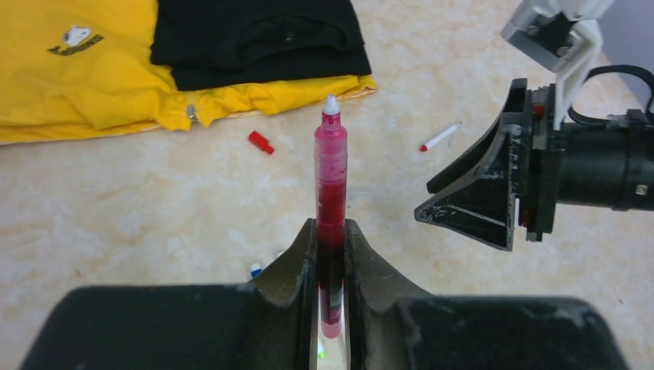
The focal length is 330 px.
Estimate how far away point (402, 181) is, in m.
0.439
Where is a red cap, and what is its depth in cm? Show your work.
Location: (255, 138)
Edges: (251, 134), (272, 151)
Span in the image = sqrt((272 - 251)**2 + (151 - 134)**2) = 27 px
Real span ~ 3.3 cm
Distance from the camera = focal length * real span / span in the image = 330 * 3.3 / 27 = 40.3 cm
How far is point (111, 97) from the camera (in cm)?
36.3
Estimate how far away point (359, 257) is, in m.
0.102
